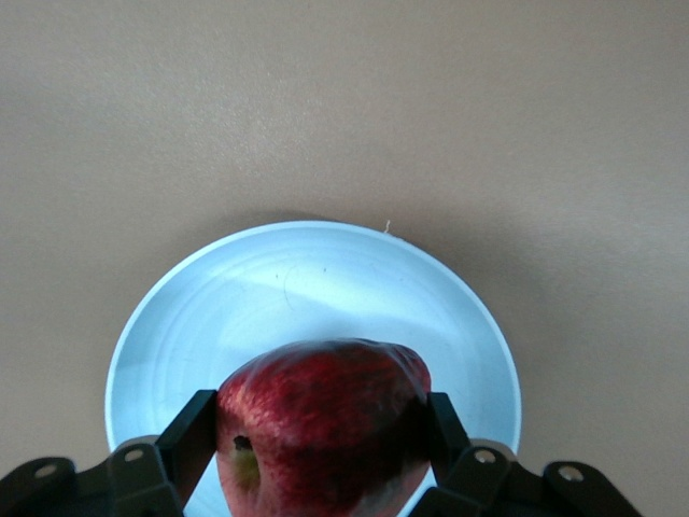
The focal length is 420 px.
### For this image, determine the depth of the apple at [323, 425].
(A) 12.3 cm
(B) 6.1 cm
(A)

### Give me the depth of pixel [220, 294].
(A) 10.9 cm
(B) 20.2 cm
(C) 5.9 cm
(B)

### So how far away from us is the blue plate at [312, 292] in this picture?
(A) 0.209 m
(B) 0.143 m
(A)

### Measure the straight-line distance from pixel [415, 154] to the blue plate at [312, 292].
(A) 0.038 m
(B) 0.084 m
(B)

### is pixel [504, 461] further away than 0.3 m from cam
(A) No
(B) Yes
(A)

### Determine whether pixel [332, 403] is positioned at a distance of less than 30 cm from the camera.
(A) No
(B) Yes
(B)

